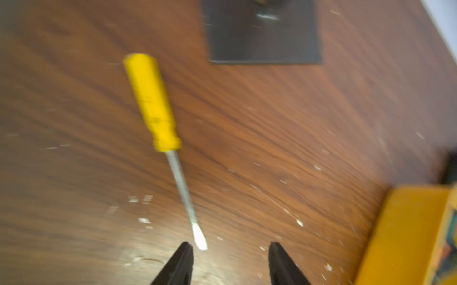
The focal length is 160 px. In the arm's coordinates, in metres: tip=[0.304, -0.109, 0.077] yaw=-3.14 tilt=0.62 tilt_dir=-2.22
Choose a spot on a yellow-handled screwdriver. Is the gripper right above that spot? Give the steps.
Yellow-handled screwdriver: at (141, 67)
Where the gripper would land: (203, 211)
Error right in the picture ≈ -0.050 m
Error up in the picture ≈ 0.110 m
Picture right, in the arm's axes = (cos(yaw), sin(yaw)) = (cos(-3.14), sin(-3.14)) = (-1.000, -0.002)
Picture up, in the arm's axes = (-sin(yaw), cos(yaw)) = (0.002, -1.000)
Move = error right · picture right + error up · picture up = -0.050 · (-1.000, -0.002) + 0.110 · (0.002, -1.000) = (0.050, -0.110) m
Target = tip + move = (0.304, -0.109) + (0.050, -0.110) = (0.354, -0.219) m
Length of the move = √(0.050² + (-0.110)²) = 0.121 m
Lined up (within 0.02 m)? 0.121 ≥ 0.02, so no
